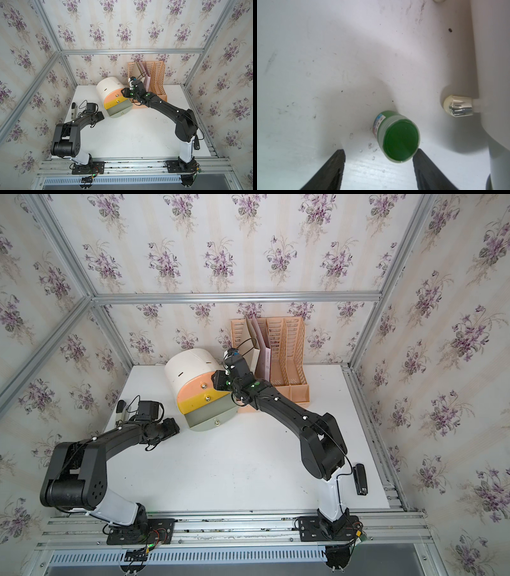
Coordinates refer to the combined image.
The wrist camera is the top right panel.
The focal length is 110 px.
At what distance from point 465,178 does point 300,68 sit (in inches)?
9.32

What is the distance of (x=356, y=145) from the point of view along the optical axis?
10.5cm

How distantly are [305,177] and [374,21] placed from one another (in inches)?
5.82

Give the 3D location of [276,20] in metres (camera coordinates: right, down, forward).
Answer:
(-0.083, -0.054, 0.078)

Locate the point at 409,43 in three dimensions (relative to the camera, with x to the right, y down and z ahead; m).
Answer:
(0.028, -0.052, 0.114)

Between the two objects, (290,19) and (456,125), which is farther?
(456,125)

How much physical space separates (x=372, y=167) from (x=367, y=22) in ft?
0.445

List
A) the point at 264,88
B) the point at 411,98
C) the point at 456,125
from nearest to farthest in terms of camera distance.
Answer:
the point at 264,88
the point at 411,98
the point at 456,125

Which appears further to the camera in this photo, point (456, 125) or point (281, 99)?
point (456, 125)

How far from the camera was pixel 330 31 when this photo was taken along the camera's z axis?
90 millimetres

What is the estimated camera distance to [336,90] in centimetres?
9.6

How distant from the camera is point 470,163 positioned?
0.518ft

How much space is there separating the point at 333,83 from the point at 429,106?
107 mm

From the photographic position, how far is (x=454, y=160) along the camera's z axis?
0.148 metres

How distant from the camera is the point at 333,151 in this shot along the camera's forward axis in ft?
0.323

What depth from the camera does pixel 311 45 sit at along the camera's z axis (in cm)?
8.7

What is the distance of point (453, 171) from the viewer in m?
0.148

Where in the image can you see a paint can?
(401,141)
